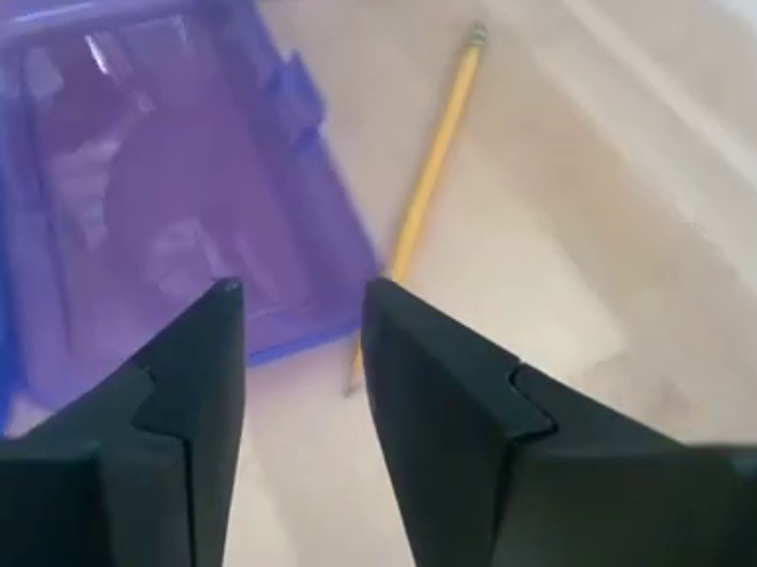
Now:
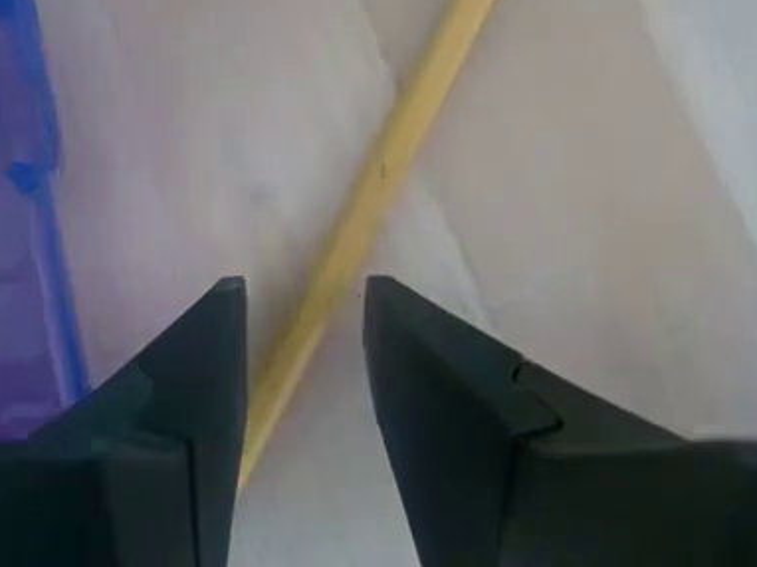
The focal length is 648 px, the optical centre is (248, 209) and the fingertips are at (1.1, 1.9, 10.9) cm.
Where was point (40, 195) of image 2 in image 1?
[316, 142]
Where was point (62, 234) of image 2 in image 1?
[340, 156]
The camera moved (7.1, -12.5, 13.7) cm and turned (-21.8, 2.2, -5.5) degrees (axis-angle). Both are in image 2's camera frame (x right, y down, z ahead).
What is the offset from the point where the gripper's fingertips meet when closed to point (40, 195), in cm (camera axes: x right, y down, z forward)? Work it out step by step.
In image 1: (316, 142)
Lens distortion: small
Corrected for the turn = (316, 142) rotated by (21.8, -2.2, 5.5) degrees = (317, -123)
Shift in y = -123 − 195 = -318 px
Pixels from centre = -123 − 209 = -332 px
Depth = (focal length × move down − pixels from centre × move ahead) ÷ shift = (648 × (-12.5) − (-332) × 13.7) ÷ (-318) = (-8100 − (-4548.4)) ÷ (-318) = -3551.6 ÷ (-318) = 11.2 cm
Right of the camera = (x − centre x) × depth ÷ focal length = (40 − 248) × 11.2 ÷ 648 = -3.6 cm
Down from the camera = (y − centre y) × depth ÷ focal length = (195 − 209) × 11.2 ÷ 648 = -0.2 cm
From the fingertips = (right, down, depth) − fingertips = (-3.6, -0.2, 11.2) − (1.1, 1.9, 10.9) = (-4.7, -2.1, 0.3) cm
Would the fingertips close on that exact spot? no
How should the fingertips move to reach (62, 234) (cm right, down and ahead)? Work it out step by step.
In image 1: (340, 156)
Lens distortion: small
Corrected for the turn = (340, 156) rotated by (21.8, -2.2, 5.5) degrees = (341, -103)
Shift in y = -103 − 234 = -337 px
Pixels from centre = -103 − 209 = -312 px
Depth = (focal length × move down − pixels from centre × move ahead) ÷ shift = (648 × (-12.5) − (-312) × 13.7) ÷ (-337) = (-8100 − (-4274.4)) ÷ (-337) = -3825.6 ÷ (-337) = 11.4 cm
Right of the camera = (x − centre x) × depth ÷ focal length = (62 − 248) × 11.4 ÷ 648 = -3.3 cm
Down from the camera = (y − centre y) × depth ÷ focal length = (234 − 209) × 11.4 ÷ 648 = 0.4 cm
From the fingertips = (right, down, depth) − fingertips = (-3.3, 0.4, 11.4) − (1.1, 1.9, 10.9) = (-4.4, -1.5, 0.5) cm
Would the fingertips close on that exact spot? maybe
